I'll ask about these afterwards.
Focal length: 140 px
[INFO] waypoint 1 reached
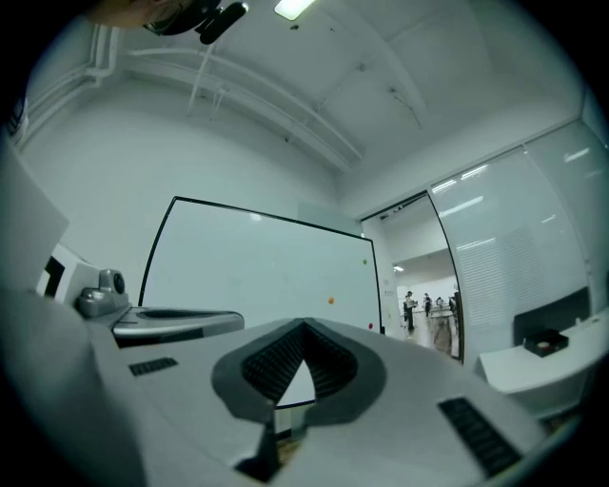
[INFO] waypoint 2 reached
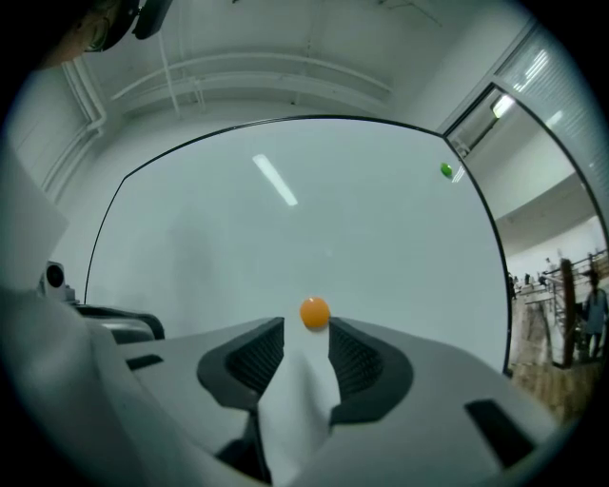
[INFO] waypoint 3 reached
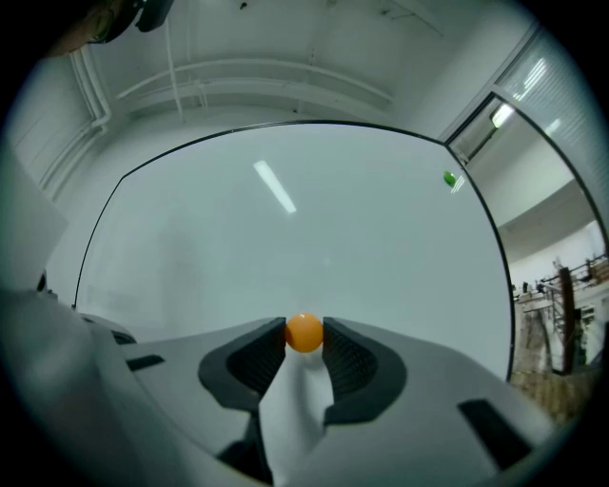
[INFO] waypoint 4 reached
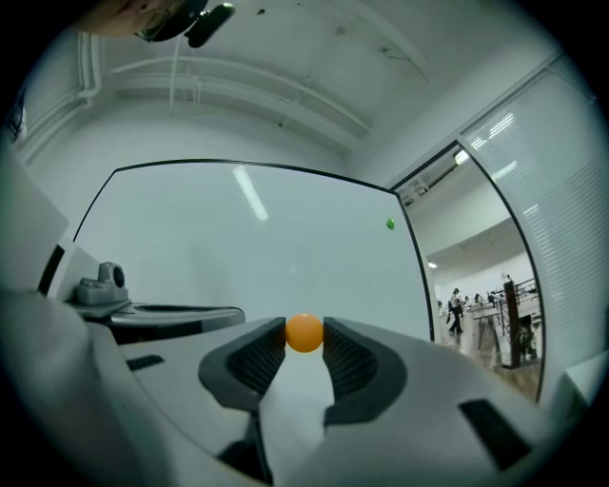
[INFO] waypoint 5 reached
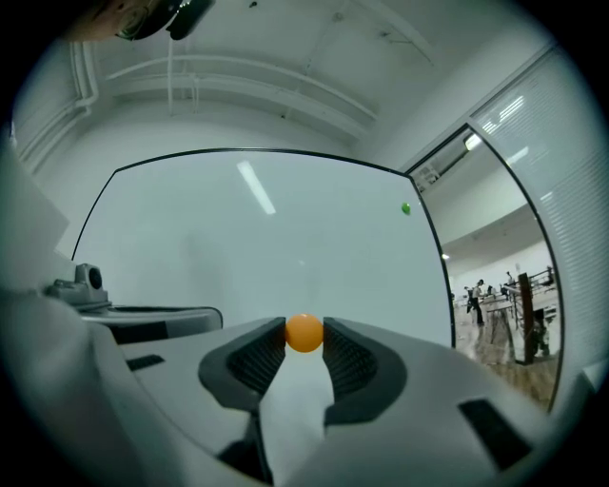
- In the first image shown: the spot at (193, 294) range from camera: 0.432 m.
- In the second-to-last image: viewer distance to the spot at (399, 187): 1.148 m.
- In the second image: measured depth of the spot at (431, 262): 0.147 m.
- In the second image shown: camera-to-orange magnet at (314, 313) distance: 0.137 m.
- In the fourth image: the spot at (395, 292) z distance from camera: 0.308 m.
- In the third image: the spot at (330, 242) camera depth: 0.153 m.
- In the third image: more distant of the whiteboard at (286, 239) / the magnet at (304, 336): The whiteboard.
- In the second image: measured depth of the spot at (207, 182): 0.214 m.
